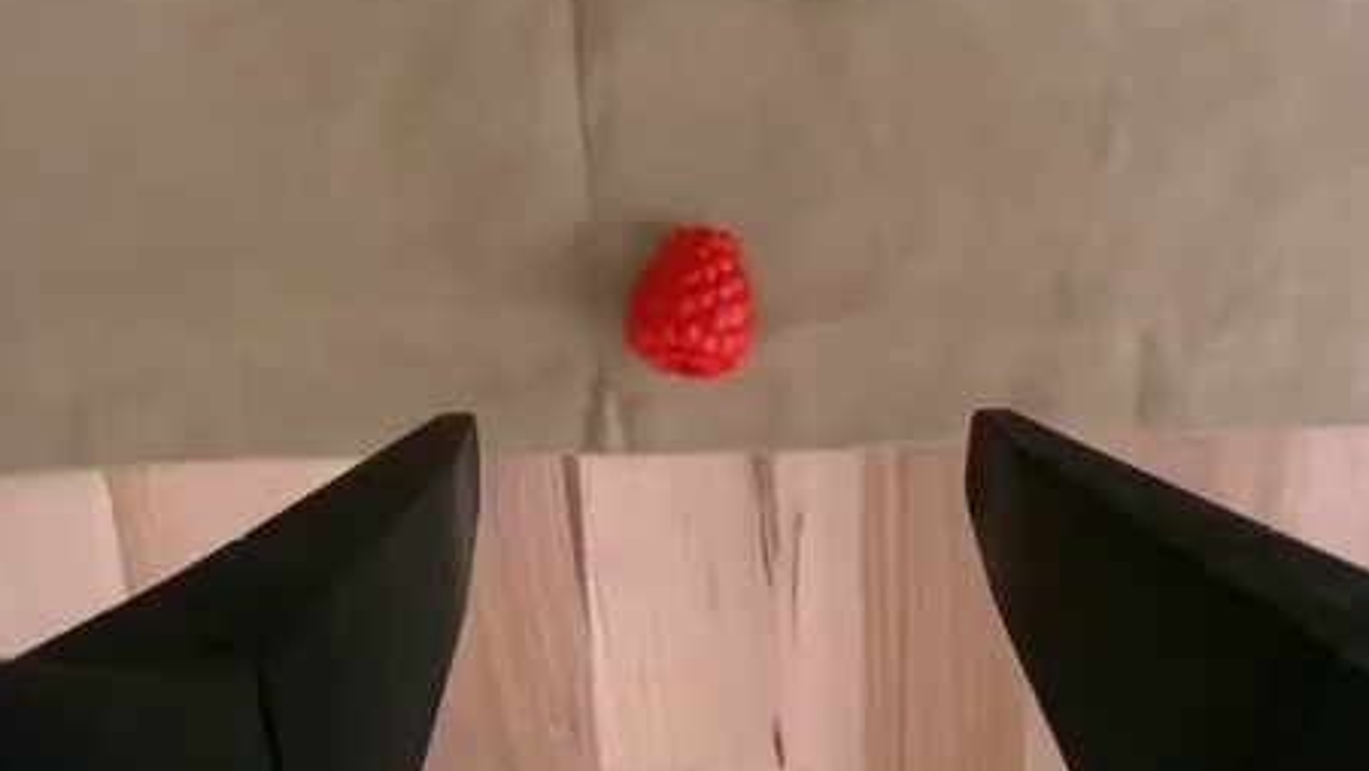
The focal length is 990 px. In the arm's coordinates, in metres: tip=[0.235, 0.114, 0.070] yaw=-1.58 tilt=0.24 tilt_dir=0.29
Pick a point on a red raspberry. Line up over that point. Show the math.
Red raspberry: at (690, 305)
Spot straight below the gripper: (728, 341)
Offset right in the image ≈ -0.007 m
Offset up in the image ≈ 0.006 m
Image right, in the arm's axes = (cos(yaw), sin(yaw)) = (cos(-1.58), sin(-1.58)) = (-0.009, -1.000)
Image up, in the arm's axes = (-sin(yaw), cos(yaw)) = (1.000, -0.009)
Move = offset right × image right + offset up × image up = -0.007 × (-0.009, -1.000) + 0.006 × (1.000, -0.009) = (0.006, 0.007) m
Goal = tip + move = (0.235, 0.114) + (0.006, 0.007) = (0.241, 0.121) m
Length of the move = √(0.006² + 0.007²) = 0.009 m
Lined up before the move (within 0.02 m)? 0.009 < 0.02, so yes
